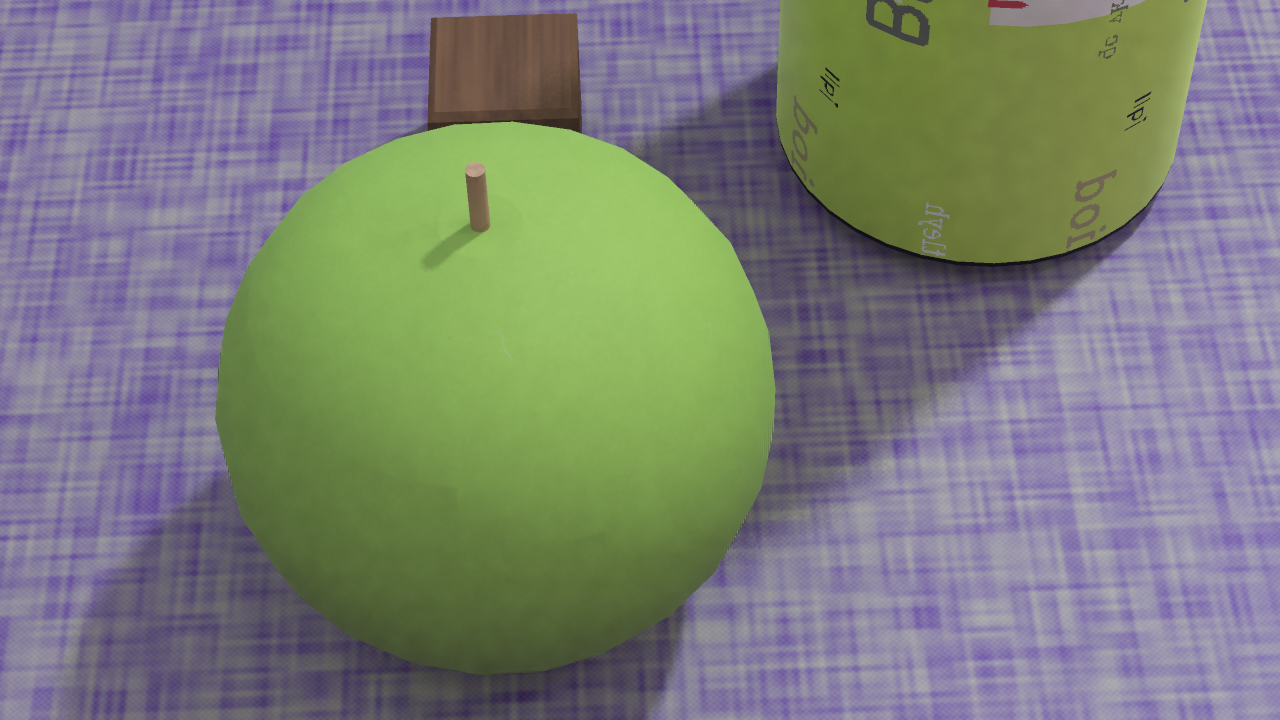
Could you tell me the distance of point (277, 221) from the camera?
0.418 m

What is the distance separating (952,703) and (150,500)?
0.123 m

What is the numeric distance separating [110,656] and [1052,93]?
0.520 ft

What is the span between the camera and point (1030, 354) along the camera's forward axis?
0.397m

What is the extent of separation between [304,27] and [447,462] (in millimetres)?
155

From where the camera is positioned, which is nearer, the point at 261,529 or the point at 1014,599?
the point at 261,529

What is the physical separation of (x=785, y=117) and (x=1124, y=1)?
0.224 ft

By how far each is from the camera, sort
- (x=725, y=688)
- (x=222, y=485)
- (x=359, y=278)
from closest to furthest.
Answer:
(x=359, y=278), (x=725, y=688), (x=222, y=485)

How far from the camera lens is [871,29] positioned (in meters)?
0.374

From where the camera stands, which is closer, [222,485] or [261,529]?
[261,529]

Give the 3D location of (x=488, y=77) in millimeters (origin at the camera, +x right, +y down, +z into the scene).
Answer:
(-24, -45, 404)

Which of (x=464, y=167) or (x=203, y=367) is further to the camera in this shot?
(x=203, y=367)

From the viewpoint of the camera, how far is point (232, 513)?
0.381 m

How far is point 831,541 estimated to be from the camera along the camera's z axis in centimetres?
37.6

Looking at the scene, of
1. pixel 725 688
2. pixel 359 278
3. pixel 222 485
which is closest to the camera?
pixel 359 278

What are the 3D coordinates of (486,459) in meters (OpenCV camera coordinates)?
(-0.019, 0.012, 0.313)

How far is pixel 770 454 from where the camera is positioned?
1.267ft

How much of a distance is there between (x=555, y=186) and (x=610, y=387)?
0.029 m

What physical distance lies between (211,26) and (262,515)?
0.468ft

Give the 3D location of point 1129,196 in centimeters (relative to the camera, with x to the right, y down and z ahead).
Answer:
(7.7, -2.6, 40.2)

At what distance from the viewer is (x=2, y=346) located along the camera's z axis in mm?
402

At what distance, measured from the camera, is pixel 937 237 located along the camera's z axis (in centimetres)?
40.0

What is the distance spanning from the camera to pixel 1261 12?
1.459 feet
